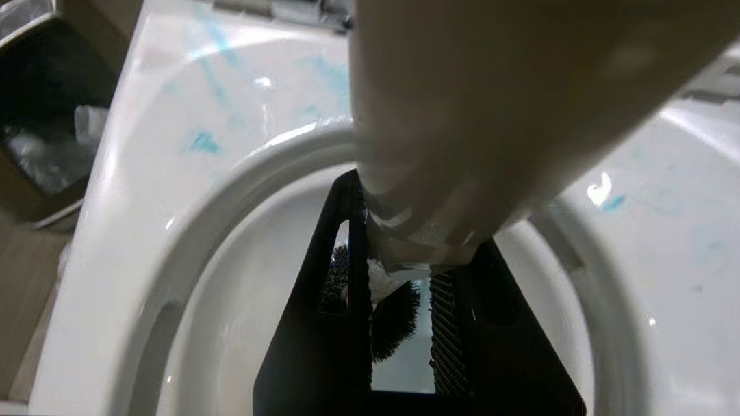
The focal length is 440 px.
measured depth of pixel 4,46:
42.4cm
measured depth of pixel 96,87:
50.3cm
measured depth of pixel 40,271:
62.7cm
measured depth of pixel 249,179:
26.0cm
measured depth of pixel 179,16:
26.9cm
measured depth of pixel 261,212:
29.6cm
